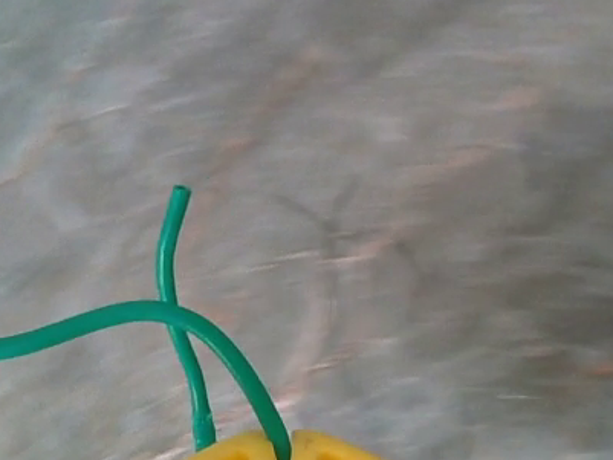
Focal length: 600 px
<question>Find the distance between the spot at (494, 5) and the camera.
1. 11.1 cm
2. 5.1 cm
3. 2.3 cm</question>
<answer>1. 11.1 cm</answer>
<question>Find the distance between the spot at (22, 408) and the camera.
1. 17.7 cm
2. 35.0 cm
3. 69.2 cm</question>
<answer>1. 17.7 cm</answer>
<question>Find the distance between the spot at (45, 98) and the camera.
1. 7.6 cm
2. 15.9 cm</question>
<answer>2. 15.9 cm</answer>
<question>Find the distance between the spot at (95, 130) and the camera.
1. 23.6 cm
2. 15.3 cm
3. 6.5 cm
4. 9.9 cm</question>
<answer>2. 15.3 cm</answer>
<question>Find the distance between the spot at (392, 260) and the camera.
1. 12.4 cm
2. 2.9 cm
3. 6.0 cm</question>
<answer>1. 12.4 cm</answer>
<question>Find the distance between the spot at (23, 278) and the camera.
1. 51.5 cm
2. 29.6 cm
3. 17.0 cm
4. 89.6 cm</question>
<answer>3. 17.0 cm</answer>
